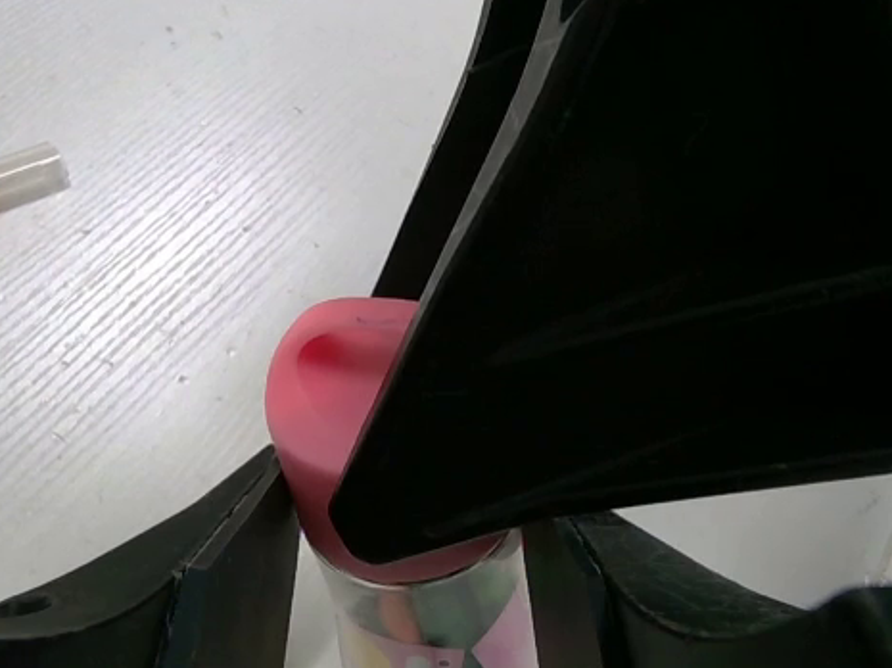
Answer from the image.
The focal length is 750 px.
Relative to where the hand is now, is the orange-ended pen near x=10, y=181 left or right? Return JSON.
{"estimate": "left"}
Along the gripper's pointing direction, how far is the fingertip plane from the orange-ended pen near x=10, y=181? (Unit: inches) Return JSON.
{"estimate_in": 5.5}
